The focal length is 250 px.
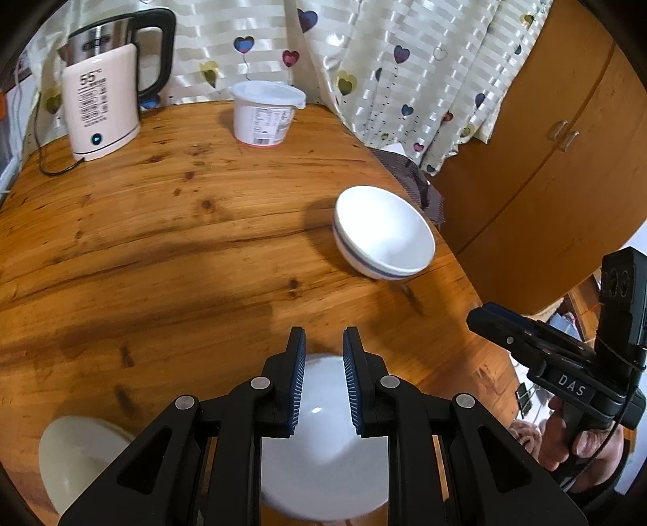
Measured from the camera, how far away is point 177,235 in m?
0.230

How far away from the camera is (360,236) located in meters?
0.273

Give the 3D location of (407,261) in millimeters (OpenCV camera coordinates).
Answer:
(91, -10, 251)

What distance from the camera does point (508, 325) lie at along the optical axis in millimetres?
137

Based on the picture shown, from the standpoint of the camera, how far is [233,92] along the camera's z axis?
10.90 inches

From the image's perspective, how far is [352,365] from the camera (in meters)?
0.091

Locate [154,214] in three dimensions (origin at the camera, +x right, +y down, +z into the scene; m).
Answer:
(-0.192, -0.065, 0.233)

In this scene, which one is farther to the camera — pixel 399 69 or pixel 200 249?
pixel 399 69

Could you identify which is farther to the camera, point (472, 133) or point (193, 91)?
point (472, 133)

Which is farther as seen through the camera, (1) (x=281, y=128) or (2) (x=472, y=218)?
(2) (x=472, y=218)

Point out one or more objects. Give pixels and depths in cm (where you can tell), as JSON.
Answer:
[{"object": "pink electric kettle", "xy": [102, 102]}, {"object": "round wooden table", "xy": [162, 243], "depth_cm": 21.9}, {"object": "white lidded tub", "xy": [265, 112], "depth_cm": 29.6}, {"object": "heart-patterned curtain", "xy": [385, 61]}, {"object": "cream plate", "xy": [77, 458]}]

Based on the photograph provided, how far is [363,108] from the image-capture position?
598mm

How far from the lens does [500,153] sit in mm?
666

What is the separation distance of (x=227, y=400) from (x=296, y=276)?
18.4cm

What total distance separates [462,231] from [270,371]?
1.052 m

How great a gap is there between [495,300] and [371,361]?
40.92 inches

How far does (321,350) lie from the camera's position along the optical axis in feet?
0.706

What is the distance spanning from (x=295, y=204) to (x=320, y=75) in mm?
373
